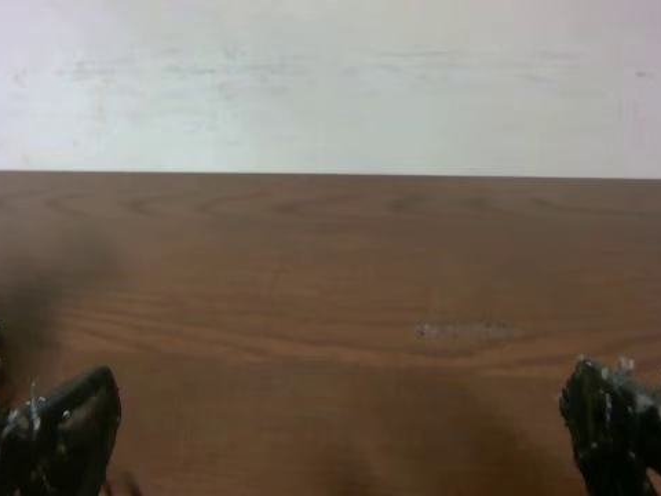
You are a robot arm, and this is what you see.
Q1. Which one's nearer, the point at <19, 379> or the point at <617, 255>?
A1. point at <19, 379>

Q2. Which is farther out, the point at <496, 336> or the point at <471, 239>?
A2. point at <471, 239>

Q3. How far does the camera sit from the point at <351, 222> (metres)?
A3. 0.496

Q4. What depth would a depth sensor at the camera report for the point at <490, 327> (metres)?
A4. 0.347

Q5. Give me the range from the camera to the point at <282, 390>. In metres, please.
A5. 0.303

